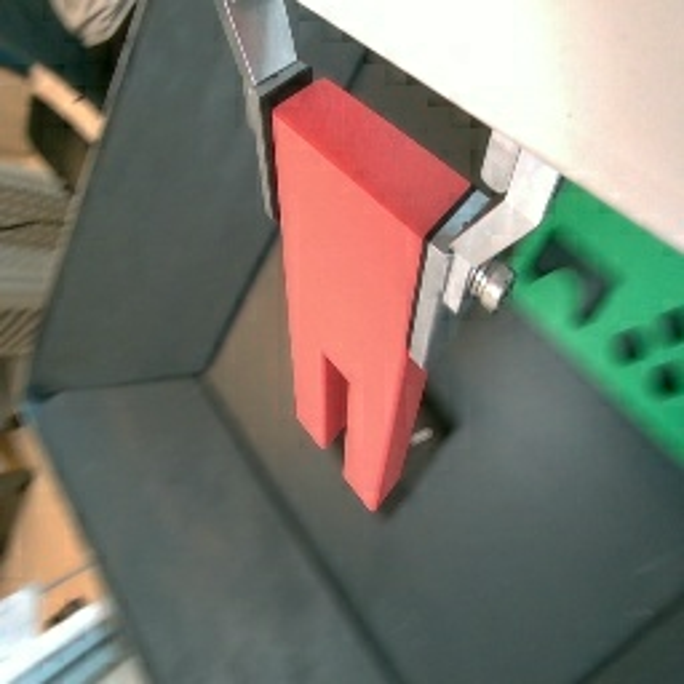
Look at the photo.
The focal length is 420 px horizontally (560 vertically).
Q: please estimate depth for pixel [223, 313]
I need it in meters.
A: Approx. 0.571 m
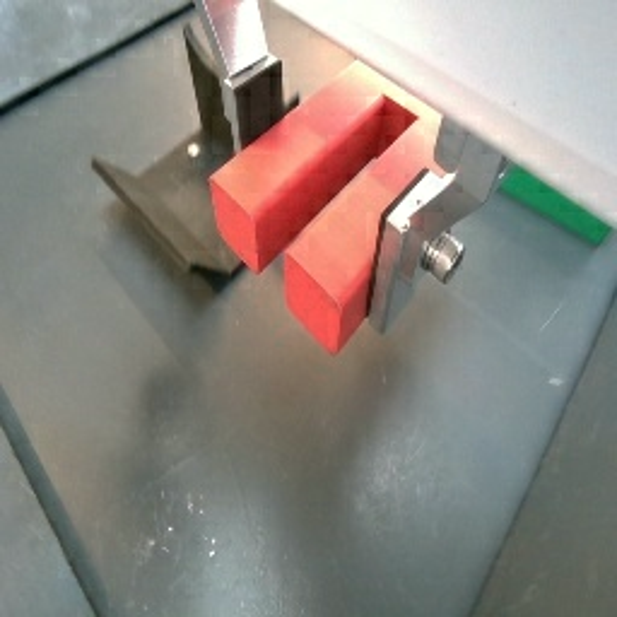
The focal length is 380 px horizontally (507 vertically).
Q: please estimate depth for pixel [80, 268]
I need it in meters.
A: Approx. 0.282 m
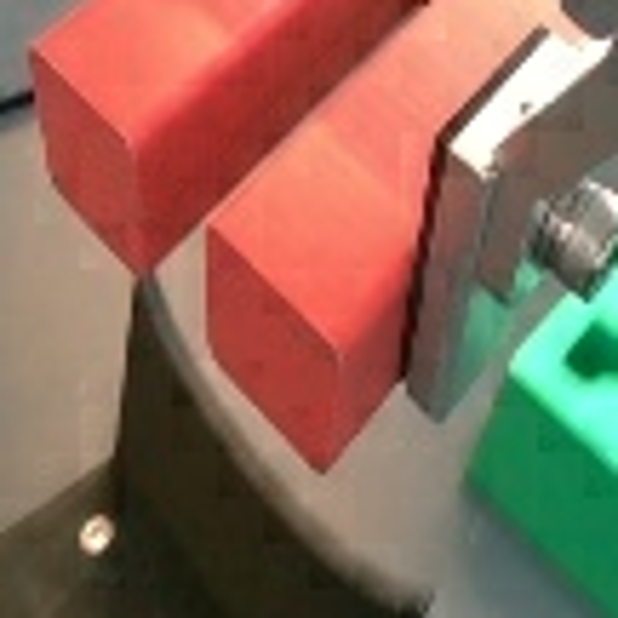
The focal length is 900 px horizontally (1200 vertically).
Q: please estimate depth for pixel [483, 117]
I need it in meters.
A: Approx. 0.111 m
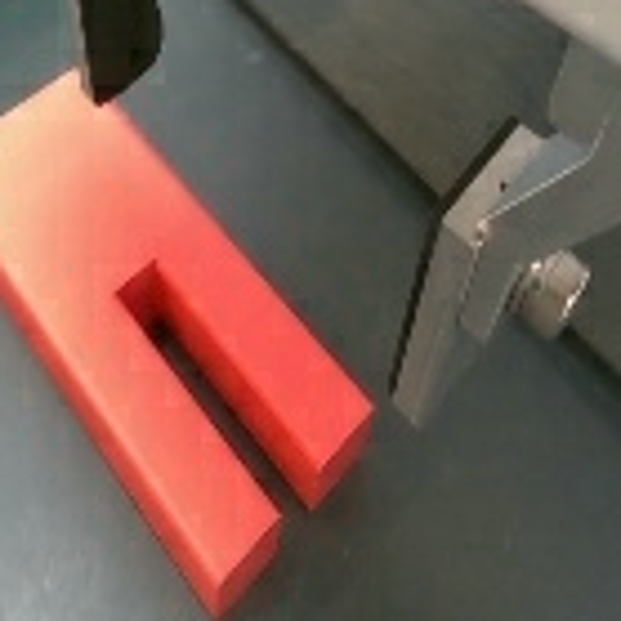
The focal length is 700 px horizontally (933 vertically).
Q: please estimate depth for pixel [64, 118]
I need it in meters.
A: Approx. 0.245 m
